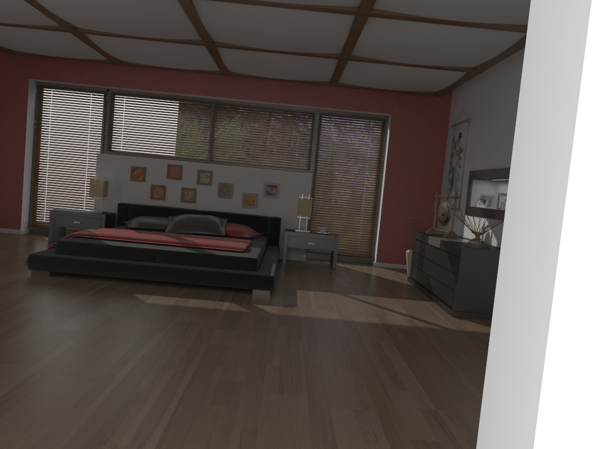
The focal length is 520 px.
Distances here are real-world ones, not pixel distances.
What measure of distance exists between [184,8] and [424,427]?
363cm

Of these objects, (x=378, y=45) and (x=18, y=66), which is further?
(x=18, y=66)

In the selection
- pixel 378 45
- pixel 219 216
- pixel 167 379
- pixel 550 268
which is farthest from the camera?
pixel 219 216

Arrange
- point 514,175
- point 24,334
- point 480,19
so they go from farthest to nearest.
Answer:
point 480,19
point 24,334
point 514,175

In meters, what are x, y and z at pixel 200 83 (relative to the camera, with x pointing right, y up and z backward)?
(-1.34, 1.90, -6.99)

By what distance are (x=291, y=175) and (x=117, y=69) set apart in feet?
8.95

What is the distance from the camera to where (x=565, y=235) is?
0.74 meters

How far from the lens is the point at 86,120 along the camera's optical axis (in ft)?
23.5

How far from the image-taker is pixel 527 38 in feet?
2.99

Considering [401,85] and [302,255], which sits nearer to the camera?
[401,85]

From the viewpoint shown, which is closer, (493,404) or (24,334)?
(493,404)

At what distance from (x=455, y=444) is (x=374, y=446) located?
36 centimetres

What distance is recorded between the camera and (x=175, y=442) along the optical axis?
1947 millimetres

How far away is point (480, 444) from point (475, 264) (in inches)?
147

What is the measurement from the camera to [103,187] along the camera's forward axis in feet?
21.9

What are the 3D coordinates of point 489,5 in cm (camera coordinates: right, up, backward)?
(128, 147, -347)

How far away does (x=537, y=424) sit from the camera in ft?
2.49

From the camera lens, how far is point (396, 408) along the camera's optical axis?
8.04ft

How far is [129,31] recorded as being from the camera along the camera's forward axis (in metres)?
5.03

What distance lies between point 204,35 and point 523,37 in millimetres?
2875

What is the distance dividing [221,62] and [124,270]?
9.25ft

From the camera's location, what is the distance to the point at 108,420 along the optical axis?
6.78 ft

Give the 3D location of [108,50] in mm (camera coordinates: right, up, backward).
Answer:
(-2194, 2005, -5978)
